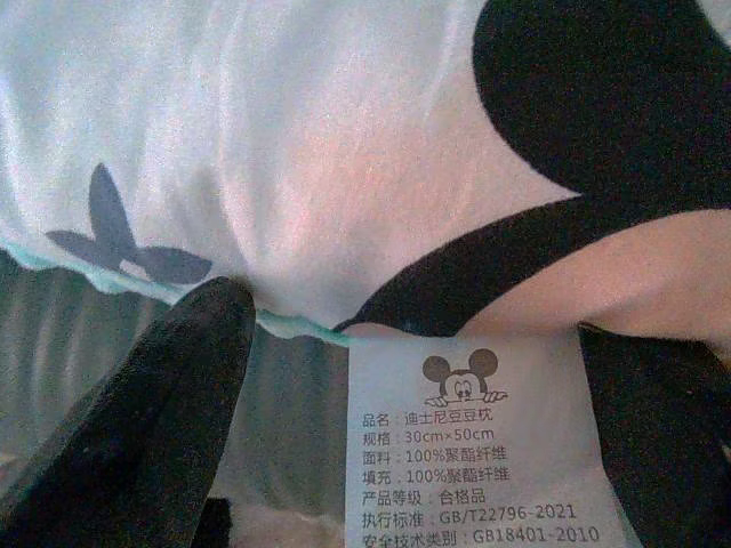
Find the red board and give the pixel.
Not in this picture

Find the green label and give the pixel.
No green label visible

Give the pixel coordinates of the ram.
Can't see any ram

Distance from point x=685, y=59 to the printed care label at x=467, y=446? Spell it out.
Seventy-three millimetres

